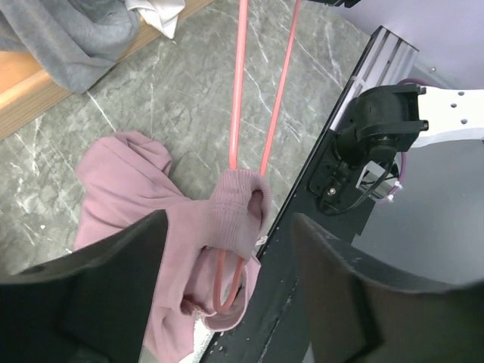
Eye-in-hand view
Q: Distance-wise, which is closer to the fingertips: the cloth at (123, 170) or the white garment at (159, 13)?
(1) the white garment
(2) the cloth
A: 2
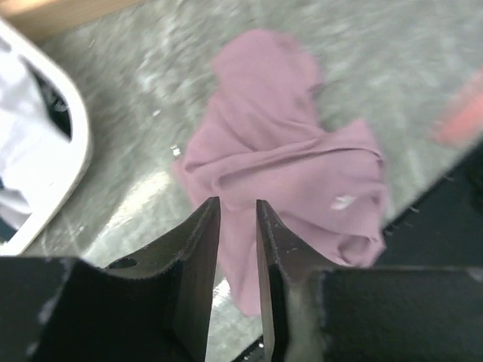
Q: Distance-wise, which is closer to the fingertips: the cloth at (260, 145) or the white basket at (20, 45)?
(1) the white basket
(2) the cloth
A: 2
